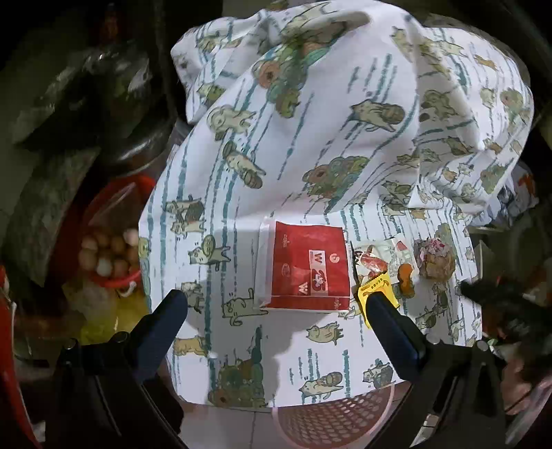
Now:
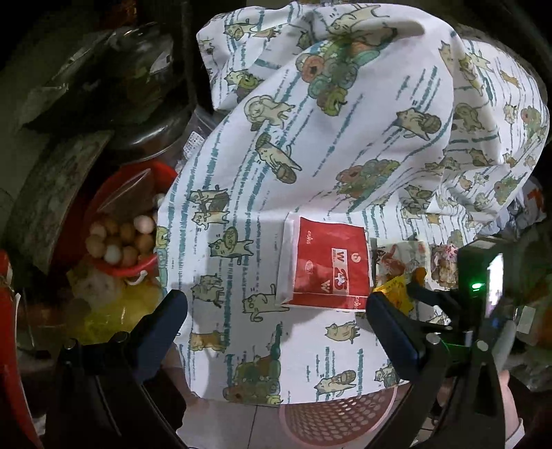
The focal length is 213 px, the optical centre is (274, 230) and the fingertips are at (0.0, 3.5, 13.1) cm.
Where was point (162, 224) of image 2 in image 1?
[143, 235]
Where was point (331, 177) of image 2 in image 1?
[297, 178]
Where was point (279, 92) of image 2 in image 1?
[239, 100]
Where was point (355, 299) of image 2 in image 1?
[334, 300]
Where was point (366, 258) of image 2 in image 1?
[345, 258]
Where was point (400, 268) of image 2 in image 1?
[382, 266]
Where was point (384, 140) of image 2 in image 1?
[344, 136]
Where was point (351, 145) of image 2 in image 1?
[310, 145]
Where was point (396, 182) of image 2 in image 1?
[371, 178]
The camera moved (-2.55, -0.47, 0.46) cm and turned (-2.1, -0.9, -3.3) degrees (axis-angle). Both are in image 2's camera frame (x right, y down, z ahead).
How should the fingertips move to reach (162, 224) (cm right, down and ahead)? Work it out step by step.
Match in image 1: (143, 235)
Lens distortion: too large to triangulate
Depth by eye ≈ 21.2 cm
Right of the camera ≈ -12.4 cm
Down from the camera ≈ -0.7 cm
From the fingertips = (right, down, depth) - fingertips = (-12.4, -0.7, 21.2) - (0.0, 3.5, 13.1) = (-12.4, -4.2, 8.1) cm
Would the fingertips close on that exact spot? no
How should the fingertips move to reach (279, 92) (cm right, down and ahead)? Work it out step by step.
Match in image 1: (239, 100)
Lens distortion: too large to triangulate
Depth by eye ≈ 14.7 cm
Right of the camera ≈ 0.4 cm
Down from the camera ≈ -11.3 cm
From the fingertips = (right, down, depth) - fingertips = (0.4, -11.3, 14.7) - (0.0, 3.5, 13.1) = (0.4, -14.8, 1.6) cm
Would the fingertips close on that exact spot? no
